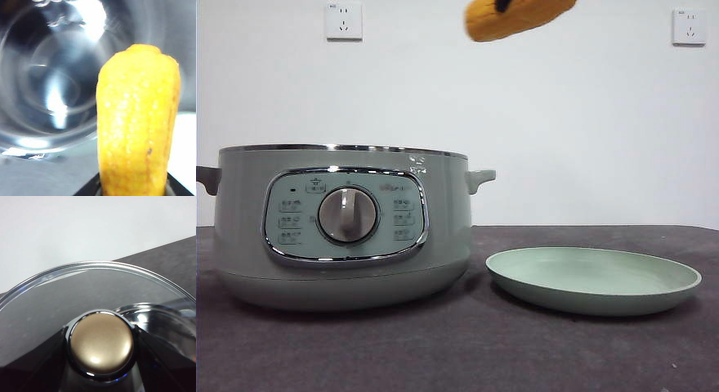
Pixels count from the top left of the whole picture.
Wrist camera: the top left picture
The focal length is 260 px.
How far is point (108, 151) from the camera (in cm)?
10.7
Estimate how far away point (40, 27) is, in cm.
34.4
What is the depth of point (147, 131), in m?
0.103
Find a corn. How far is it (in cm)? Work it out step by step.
Pixel: (138, 146)
Endpoints: (98, 156), (169, 156)
Apparent size = 169 - 98 = 71 px
Actual size: about 3.0 cm
Depth = focal length * actual size / apparent size = 260 * 3.0 / 71 = 11.0 cm
